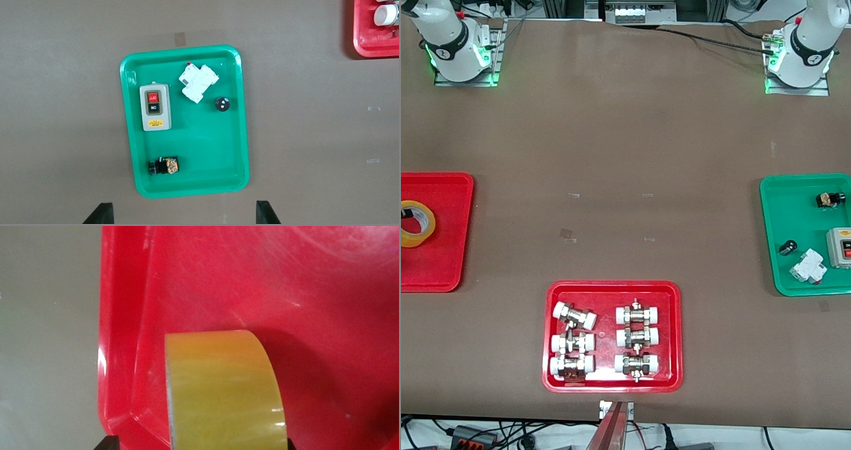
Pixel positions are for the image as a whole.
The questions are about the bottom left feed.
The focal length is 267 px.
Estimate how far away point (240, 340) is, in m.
0.151
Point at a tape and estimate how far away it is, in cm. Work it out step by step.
Location: (228, 422)
Edges: (169, 424), (285, 418)
Span in the image = √((285 − 169)² + (424 − 418)²) = 116 px
Actual span ≈ 5.3 cm
Depth = focal length × actual span / span in the image = 267 × 5.3 / 116 = 12.2 cm
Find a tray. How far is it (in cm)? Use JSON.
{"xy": [285, 284], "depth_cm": 16.7}
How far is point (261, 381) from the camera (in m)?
0.129
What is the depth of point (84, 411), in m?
0.386
